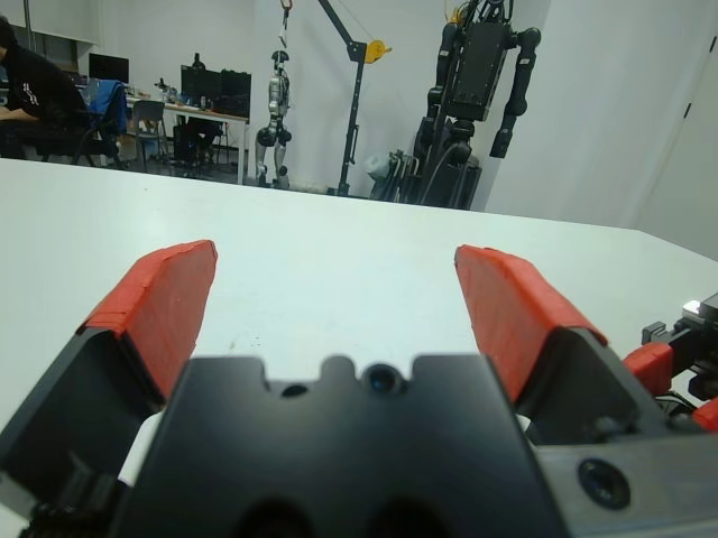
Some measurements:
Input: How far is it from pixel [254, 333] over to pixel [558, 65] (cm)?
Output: 291 centimetres.
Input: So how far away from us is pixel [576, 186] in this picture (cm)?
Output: 255 centimetres.
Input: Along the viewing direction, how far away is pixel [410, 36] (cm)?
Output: 237 centimetres.
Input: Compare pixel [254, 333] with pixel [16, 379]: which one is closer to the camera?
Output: Pixel [16, 379].
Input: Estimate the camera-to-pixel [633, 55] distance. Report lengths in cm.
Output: 217 centimetres.
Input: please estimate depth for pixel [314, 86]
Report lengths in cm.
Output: 243 centimetres.
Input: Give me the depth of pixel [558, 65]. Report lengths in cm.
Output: 223 centimetres.
